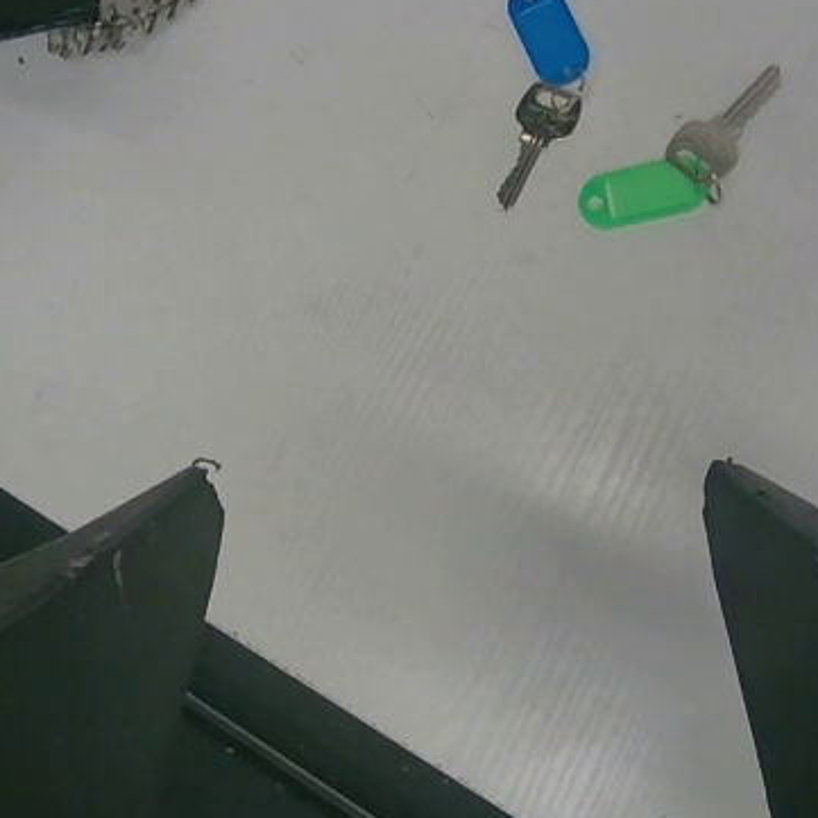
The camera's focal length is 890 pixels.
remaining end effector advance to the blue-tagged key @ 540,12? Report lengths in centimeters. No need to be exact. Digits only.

25

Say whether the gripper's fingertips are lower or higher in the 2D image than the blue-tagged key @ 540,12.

Lower

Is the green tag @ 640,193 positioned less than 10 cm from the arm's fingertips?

No

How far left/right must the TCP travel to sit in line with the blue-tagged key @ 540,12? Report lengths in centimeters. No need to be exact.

right 3

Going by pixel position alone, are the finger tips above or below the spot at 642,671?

Above

